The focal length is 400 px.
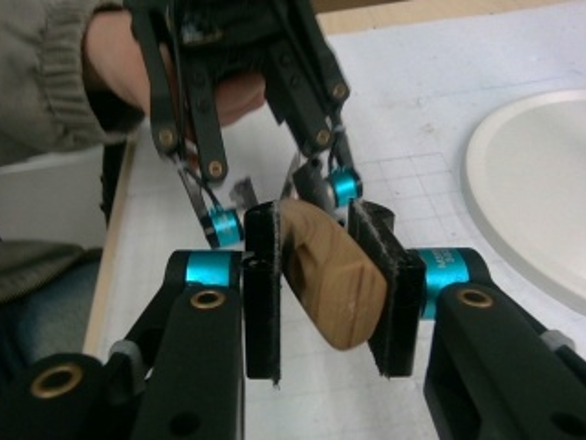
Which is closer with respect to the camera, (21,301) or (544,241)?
(544,241)

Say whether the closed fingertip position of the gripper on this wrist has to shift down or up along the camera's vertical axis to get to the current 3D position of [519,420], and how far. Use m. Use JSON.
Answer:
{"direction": "down", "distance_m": 0.017}

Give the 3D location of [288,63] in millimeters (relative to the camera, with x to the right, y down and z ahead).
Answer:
(-2, -64, 164)

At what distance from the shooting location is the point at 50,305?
33.4 centimetres

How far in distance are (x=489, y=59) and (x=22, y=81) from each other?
383 millimetres

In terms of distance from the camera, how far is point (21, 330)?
319 mm

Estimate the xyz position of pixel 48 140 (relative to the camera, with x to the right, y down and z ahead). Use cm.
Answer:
(-15.8, -5.1, 24.8)

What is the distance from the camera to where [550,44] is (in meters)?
0.39

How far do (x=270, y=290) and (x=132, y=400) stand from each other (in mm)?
29

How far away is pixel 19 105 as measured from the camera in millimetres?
231

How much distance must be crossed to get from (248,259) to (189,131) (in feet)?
0.32

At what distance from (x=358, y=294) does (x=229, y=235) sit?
0.09 meters

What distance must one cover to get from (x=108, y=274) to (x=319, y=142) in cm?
17.1

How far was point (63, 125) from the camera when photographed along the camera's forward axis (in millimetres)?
239

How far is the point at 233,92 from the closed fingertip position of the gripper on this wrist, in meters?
0.10

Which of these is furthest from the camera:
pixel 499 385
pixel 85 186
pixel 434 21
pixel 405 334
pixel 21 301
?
pixel 85 186

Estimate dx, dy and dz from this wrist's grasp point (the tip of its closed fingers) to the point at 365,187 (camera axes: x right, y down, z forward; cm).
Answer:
(4.7, -2.9, 17.2)

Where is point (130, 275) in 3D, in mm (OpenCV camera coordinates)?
(-104, 36, 251)

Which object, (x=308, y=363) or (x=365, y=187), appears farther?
(x=365, y=187)

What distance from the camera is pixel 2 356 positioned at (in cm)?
30.4

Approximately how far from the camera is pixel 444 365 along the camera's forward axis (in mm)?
72

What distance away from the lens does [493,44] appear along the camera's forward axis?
0.40m

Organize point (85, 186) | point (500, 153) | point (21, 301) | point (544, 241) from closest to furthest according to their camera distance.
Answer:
point (544, 241) → point (500, 153) → point (21, 301) → point (85, 186)

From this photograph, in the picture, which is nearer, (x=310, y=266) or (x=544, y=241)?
(x=310, y=266)

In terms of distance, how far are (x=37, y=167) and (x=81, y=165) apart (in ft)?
0.52

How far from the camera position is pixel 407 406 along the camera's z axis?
193 millimetres

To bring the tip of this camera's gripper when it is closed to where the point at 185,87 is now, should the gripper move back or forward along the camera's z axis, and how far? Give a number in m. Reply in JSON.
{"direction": "forward", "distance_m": 0.042}
